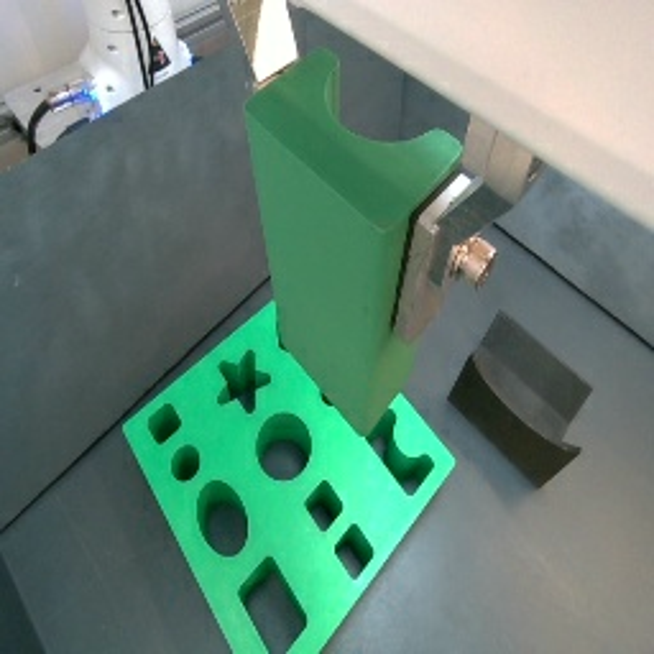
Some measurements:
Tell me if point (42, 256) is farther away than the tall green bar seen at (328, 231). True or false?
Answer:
true
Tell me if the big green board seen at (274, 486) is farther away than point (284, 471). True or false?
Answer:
false
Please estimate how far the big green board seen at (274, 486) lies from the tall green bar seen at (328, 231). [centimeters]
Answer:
27.3 cm
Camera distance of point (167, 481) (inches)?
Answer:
13.9 in
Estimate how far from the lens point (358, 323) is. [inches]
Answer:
5.2 in
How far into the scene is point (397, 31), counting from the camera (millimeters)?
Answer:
74 mm
